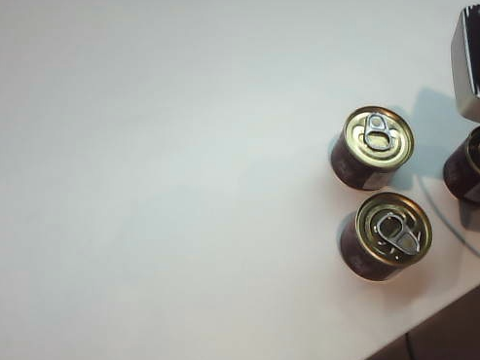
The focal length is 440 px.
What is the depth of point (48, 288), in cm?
27.3
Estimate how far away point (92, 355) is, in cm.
26.3
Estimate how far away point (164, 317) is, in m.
0.280
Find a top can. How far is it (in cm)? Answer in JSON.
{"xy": [379, 136], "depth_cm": 32.2}
